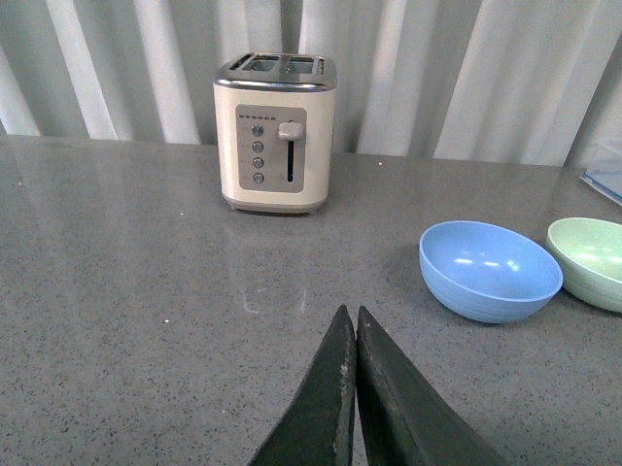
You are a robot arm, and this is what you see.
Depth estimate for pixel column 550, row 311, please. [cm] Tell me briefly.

About 39.8 centimetres from the camera.

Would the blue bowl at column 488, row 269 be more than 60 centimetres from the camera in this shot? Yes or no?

no

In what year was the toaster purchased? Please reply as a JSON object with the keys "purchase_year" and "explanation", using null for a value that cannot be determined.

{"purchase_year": null, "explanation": "The year of purchase cannot be determined from the photo."}

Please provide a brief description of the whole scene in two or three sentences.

A cream-coloured toaster with a metallic top stands towards the back of a dark grey speckled surface, in front of a pale, pleated curtain-like backdrop. A blue bowl and a pale green bowl rest on the right, with the green one partly cut off by the edge of the photo. The dark jaws of a gripper extend into view from the bottom.

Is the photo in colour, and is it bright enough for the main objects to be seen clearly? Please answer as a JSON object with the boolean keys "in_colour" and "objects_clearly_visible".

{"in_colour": true, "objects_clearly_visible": true}

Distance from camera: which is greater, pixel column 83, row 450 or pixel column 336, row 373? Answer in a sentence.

Pixel column 83, row 450 sits farther back.

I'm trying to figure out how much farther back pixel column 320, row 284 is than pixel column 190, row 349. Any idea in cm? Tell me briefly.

About 8.2 centimetres.

